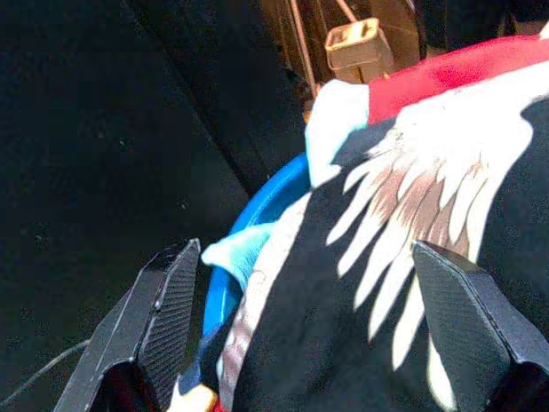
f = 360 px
Query: Is point 529,396 more than 0.03 meters from where the picture was taken? True or false?
Result: true
Query: Is distance camera to point 366,215 smaller than 0.2 meters? True or false?
Result: true
Query: What's the camera's distance to the black crane-print shirt located at 393,289?
Result: 0.120 meters
Query: Point 504,384 is how far from the camera?
Result: 0.070 meters
Query: Can you measure point 484,384 to point 454,206?
Result: 0.065 meters
Query: Tell me the distance between the camera and point 484,384.
Result: 0.075 meters
